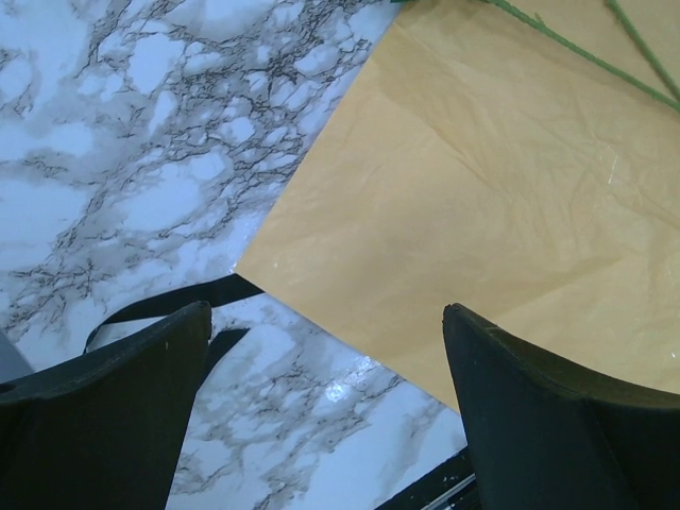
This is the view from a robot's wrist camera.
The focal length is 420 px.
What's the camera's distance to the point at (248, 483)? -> 0.396 meters
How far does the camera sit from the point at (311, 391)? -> 0.388 meters
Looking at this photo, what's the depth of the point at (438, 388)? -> 0.383 meters
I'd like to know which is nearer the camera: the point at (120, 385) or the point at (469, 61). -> the point at (120, 385)
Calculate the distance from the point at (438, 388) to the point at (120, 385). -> 0.336 meters
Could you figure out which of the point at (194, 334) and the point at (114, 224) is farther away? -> the point at (114, 224)
